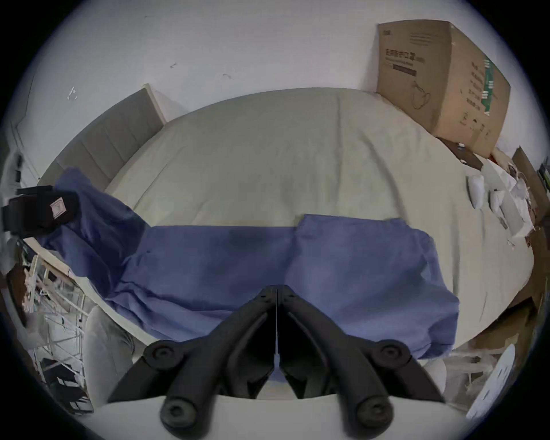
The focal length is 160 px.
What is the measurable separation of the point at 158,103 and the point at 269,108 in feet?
3.241

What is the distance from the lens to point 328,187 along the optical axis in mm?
260

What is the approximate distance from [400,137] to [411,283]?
417 mm

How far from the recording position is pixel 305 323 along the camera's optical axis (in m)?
0.062

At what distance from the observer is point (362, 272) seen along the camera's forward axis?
0.563 feet

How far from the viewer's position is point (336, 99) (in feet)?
1.817

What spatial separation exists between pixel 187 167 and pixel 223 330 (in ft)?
1.407

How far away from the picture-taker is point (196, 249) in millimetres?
225

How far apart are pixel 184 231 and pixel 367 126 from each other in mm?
536

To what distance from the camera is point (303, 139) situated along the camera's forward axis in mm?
359

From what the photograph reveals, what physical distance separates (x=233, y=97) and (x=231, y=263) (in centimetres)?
107.6

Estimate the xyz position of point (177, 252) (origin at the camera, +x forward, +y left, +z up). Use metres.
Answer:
(0.226, 0.154, -0.051)

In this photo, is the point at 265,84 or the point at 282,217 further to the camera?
the point at 265,84

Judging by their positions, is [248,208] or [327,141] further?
[327,141]

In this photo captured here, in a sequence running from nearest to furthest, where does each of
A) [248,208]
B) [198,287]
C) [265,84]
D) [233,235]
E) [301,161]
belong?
[198,287], [233,235], [248,208], [301,161], [265,84]

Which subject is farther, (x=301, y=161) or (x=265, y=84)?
(x=265, y=84)

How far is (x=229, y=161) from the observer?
35.1 centimetres

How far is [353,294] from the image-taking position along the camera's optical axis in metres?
0.159

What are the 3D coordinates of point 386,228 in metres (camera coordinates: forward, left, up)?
(0.199, -0.160, -0.011)

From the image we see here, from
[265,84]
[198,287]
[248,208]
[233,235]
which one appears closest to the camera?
[198,287]

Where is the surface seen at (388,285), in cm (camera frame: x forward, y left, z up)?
(15.5, -13.6, -7.8)

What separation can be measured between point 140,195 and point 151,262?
27.0cm

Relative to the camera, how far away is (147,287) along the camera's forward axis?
19.1cm
